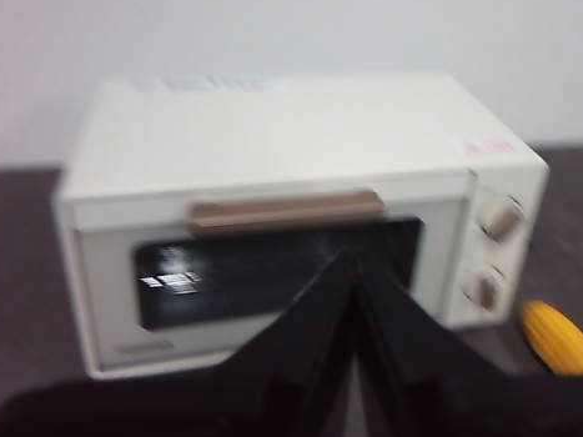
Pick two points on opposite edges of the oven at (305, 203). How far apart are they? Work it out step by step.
Actual size ~ 36.0 cm
Edges: (60, 239), (548, 168)
Size in the image = sqrt((548 - 60)**2 + (239 - 168)**2) = 493 px
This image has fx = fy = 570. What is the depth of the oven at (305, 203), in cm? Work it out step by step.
Depth = focal length * actual size / size in the image = 570 * 36.0 / 493 = 41.6 cm
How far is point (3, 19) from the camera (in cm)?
68.1
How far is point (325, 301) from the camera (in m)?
0.102
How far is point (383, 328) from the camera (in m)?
0.091
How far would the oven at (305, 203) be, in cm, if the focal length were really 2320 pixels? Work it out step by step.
Depth = focal length * actual size / size in the image = 2320 * 36.0 / 493 = 169.4 cm
